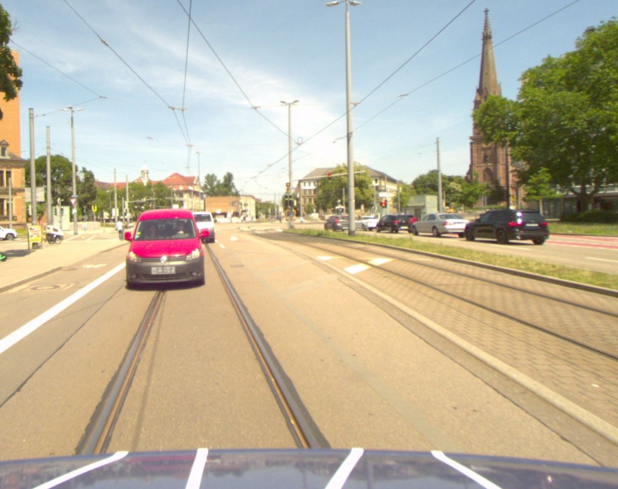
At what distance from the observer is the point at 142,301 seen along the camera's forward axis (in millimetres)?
8827

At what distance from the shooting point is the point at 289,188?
4401cm

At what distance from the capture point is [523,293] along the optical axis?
33.2 ft

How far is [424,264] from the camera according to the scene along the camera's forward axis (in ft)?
50.1

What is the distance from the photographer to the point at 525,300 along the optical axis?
953 centimetres

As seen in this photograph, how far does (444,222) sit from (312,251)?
40.8ft

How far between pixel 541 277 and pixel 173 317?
859cm

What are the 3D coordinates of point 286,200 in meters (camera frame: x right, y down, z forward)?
(-2.62, -4.15, 43.81)

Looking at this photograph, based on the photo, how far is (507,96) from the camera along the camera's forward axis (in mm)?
62047

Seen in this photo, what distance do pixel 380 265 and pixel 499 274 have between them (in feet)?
11.2

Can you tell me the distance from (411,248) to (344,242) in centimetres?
763

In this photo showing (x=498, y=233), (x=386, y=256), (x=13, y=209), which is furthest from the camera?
(x=13, y=209)

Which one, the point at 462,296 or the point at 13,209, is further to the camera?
the point at 13,209

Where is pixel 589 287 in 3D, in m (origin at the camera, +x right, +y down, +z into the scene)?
(5.25, 0.80, 10.65)

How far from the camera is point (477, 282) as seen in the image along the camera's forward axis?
38.3 ft

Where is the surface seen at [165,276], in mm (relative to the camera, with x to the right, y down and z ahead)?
(-3079, 676, 9198)

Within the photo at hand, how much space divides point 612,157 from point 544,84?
2066 centimetres

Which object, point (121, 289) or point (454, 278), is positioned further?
point (454, 278)

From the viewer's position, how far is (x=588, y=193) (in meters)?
62.3

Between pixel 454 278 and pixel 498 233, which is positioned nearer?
pixel 454 278

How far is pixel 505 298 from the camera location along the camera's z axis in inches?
373

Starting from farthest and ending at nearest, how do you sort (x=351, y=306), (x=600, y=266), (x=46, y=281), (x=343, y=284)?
(x=600, y=266) > (x=46, y=281) > (x=343, y=284) > (x=351, y=306)

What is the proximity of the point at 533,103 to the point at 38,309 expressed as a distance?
57289 millimetres
